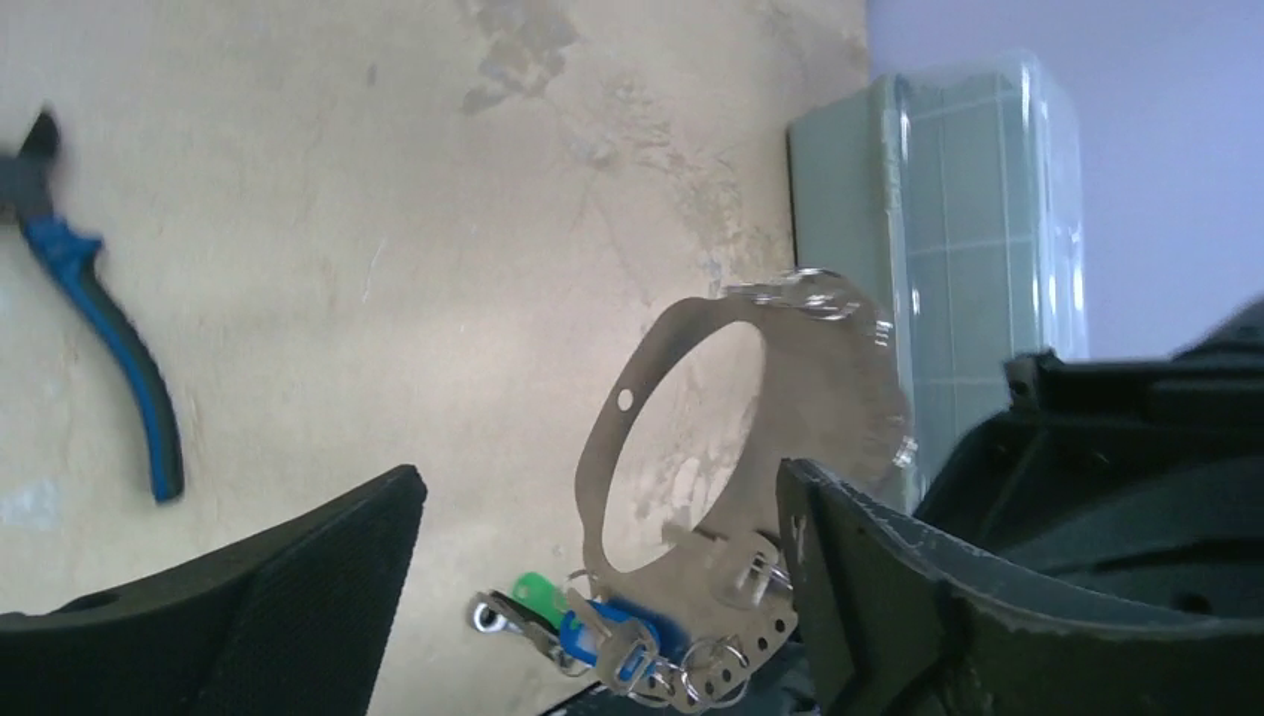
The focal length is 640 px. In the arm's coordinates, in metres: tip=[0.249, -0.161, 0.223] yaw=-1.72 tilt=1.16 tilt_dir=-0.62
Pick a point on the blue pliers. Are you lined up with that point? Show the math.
Blue pliers: pixel (63, 249)
Going straight down, the gripper lands at: (293, 451)
Offset right in the picture ≈ -0.087 m
Offset up in the picture ≈ 0.070 m
Picture right, in the arm's axes = (cos(yaw), sin(yaw)) = (cos(-1.72), sin(-1.72)) = (-0.149, -0.989)
Picture up, in the arm's axes = (-sin(yaw), cos(yaw)) = (0.989, -0.149)
Move = offset right · picture right + offset up · picture up = -0.087 · (-0.149, -0.989) + 0.070 · (0.989, -0.149) = (0.082, 0.076) m
New position = tip + move = (0.249, -0.161) + (0.082, 0.076) = (0.331, -0.085) m
Length of the move = √(0.082² + 0.076²) = 0.112 m
Lined up (within 0.02 m)? 0.112 ≥ 0.02, so no
